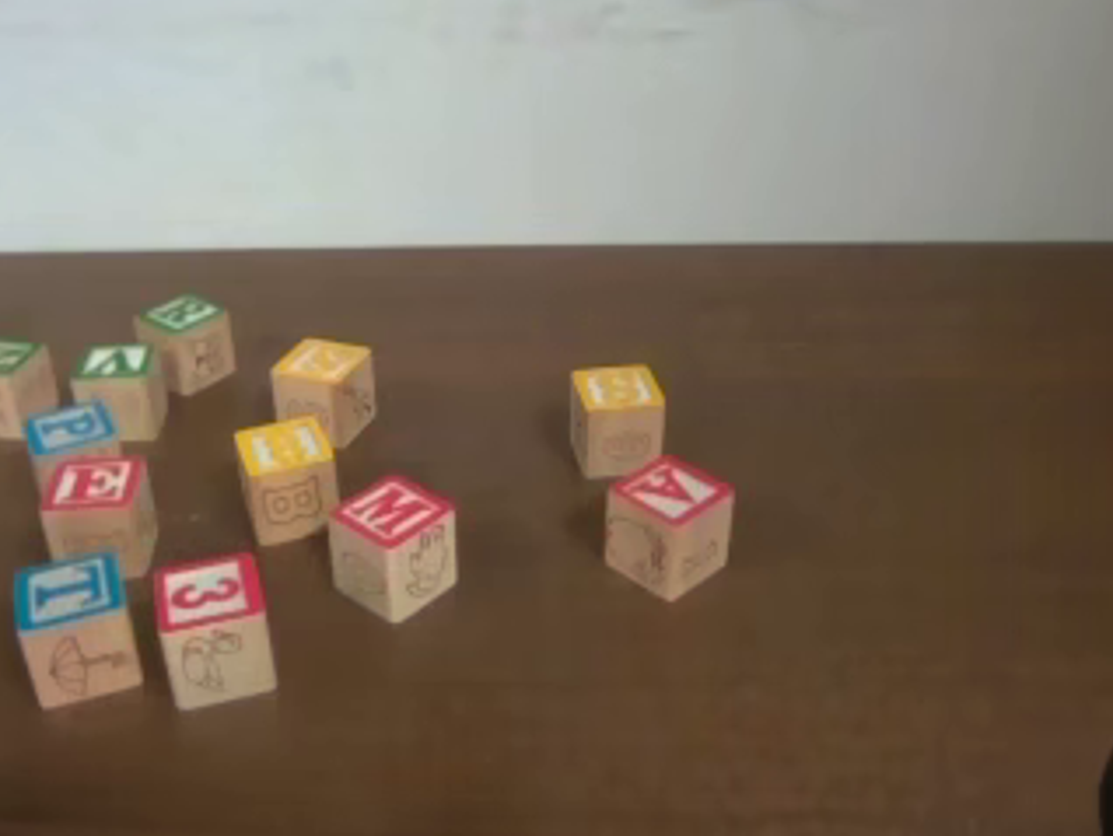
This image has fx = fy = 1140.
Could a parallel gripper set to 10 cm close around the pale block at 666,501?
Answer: yes
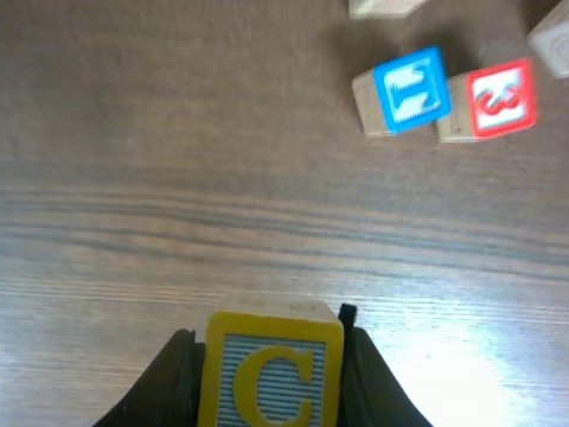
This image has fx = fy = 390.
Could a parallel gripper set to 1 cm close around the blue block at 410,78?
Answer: no
